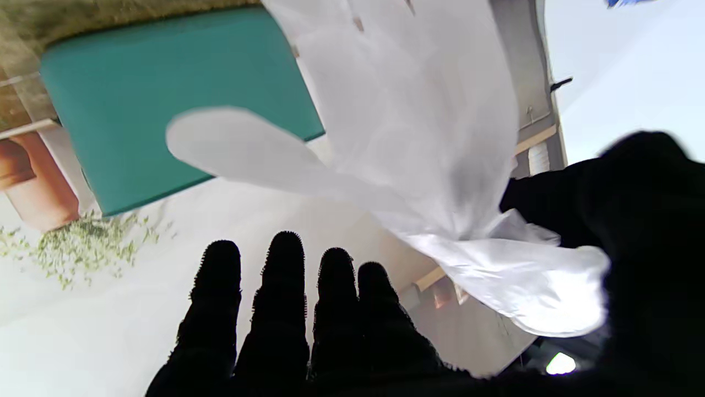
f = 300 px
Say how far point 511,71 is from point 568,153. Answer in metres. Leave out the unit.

0.415

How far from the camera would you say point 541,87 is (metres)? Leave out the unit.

0.973

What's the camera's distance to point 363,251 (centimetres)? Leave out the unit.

78.8

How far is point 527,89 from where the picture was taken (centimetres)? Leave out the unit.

94.3

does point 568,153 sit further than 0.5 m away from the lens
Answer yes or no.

yes

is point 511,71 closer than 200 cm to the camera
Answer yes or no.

yes

